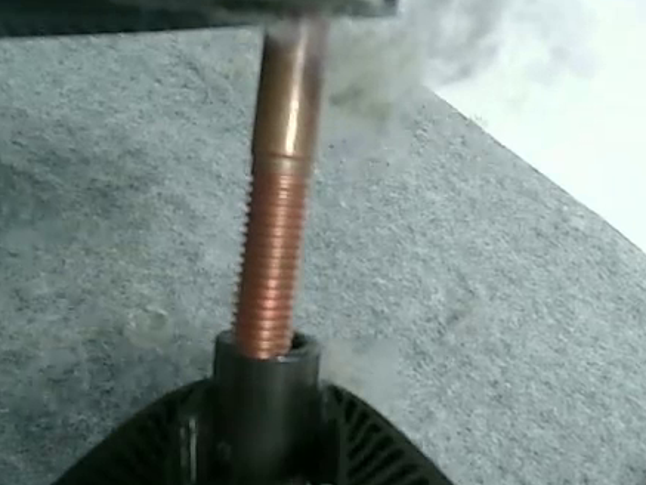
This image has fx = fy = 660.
(1) What distance separates the point at [543, 272] from the point at [602, 18]? Answer in centimeters. Tell me briefly.
Solution: Somewhere around 15.9 cm.
(2) Let me know the depth of the point at [602, 18]. Answer in centimeters. Tell me briefly.
Solution: I'd estimate 40.7 cm.
(3) Find the depth of the point at [535, 266]. Answer in centimeters. Tell me briefly.
Solution: Somewhere near 37.3 cm.
